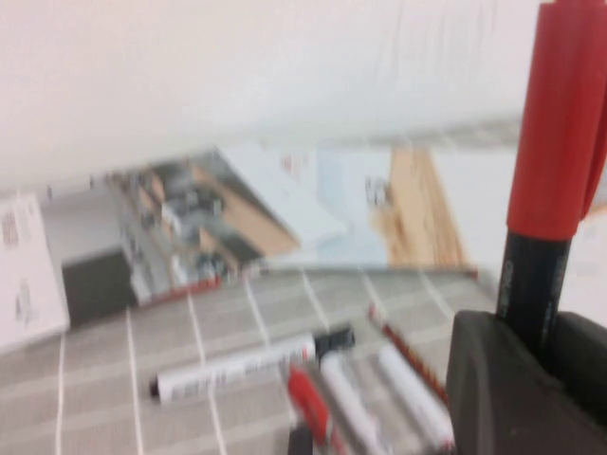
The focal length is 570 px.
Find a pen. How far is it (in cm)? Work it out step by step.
Pixel: (304, 393)
Edges: (305, 417), (326, 405)
Span in pixels = √((326 − 305)² + (417 − 405)²) = 24 px
True span ≈ 1.6 cm
Depth = focal length × true span ÷ span in pixels = 570 × 1.6 ÷ 24 = 38.0 cm
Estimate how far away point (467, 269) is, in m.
0.50
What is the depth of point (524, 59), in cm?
70.1
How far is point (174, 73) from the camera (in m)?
0.59
